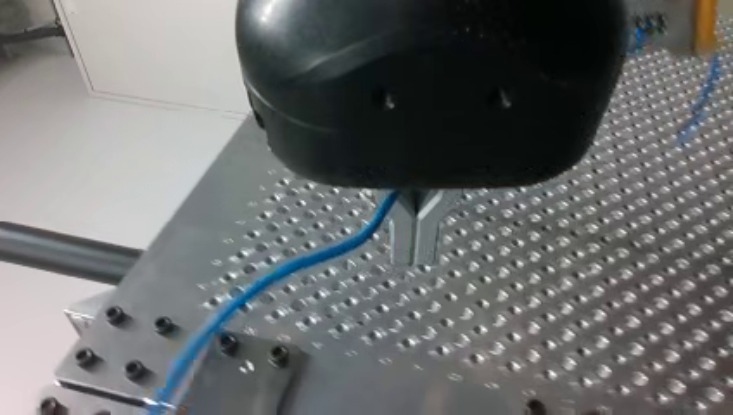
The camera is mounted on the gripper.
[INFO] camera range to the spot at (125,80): 1.67m
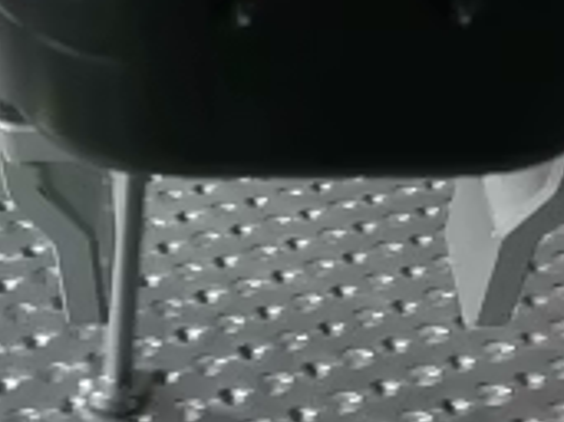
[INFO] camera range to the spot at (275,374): 0.29m
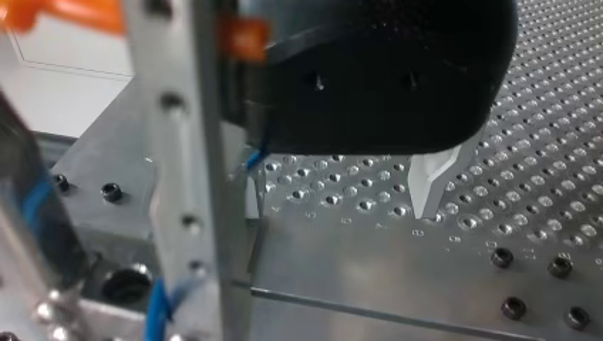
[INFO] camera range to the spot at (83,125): 1.38m
